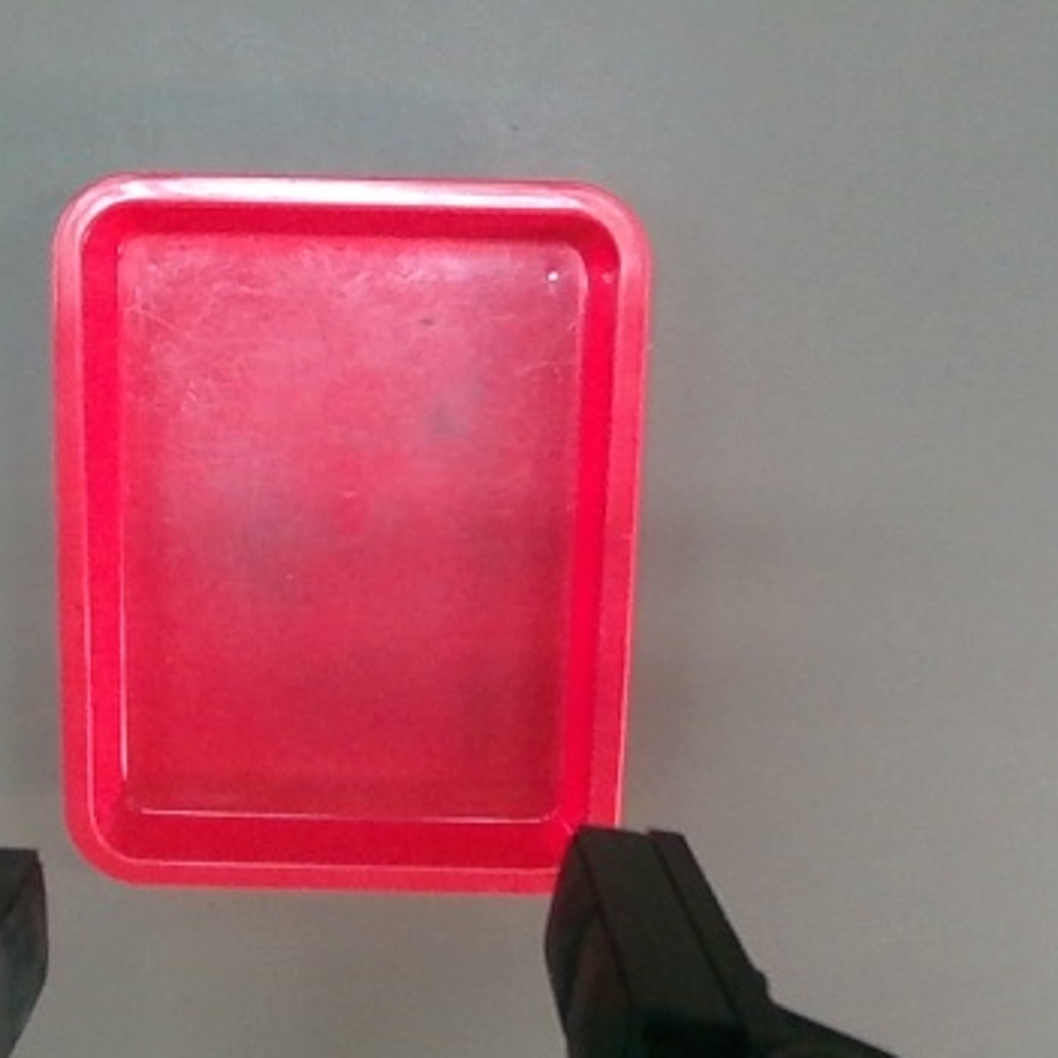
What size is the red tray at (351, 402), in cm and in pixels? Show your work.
Physical size ≈ 32.8 cm
Edges: (338, 884), (351, 182)
Size in pixels = sqrt((351 - 338)^2 + (884 - 182)^2) = 702 px
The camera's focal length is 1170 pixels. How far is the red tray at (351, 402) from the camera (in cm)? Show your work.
Depth = focal length * physical size / size in pixels = 1170 * 32.8 / 702 = 54.7 cm
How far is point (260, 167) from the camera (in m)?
0.54
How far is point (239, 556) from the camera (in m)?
0.56
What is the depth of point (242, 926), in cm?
59.4
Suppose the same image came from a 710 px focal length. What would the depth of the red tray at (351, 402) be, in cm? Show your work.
Depth = focal length * physical size / size in pixels = 710 * 32.8 / 702 = 33.2 cm
